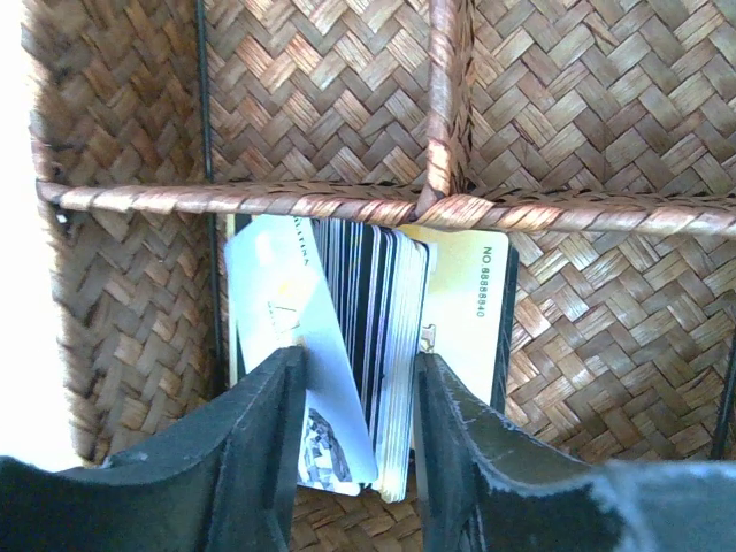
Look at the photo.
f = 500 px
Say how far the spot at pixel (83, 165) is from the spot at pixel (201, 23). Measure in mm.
78
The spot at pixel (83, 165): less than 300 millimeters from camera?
yes
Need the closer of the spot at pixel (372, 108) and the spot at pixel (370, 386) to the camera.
spot at pixel (370, 386)
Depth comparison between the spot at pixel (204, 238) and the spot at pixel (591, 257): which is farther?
spot at pixel (204, 238)
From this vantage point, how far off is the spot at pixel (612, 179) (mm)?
155
